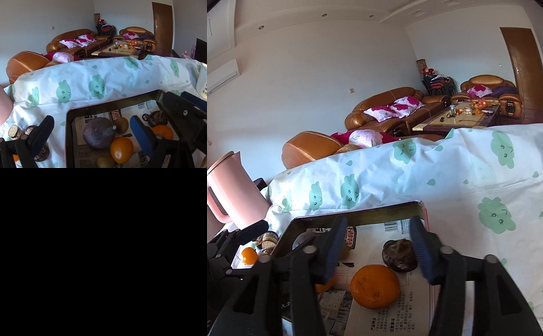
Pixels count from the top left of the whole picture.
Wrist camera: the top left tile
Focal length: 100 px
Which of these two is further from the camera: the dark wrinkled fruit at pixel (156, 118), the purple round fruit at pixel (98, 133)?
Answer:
the dark wrinkled fruit
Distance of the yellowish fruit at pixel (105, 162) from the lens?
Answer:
10.0 centimeters
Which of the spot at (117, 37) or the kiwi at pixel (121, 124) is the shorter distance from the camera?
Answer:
the kiwi at pixel (121, 124)
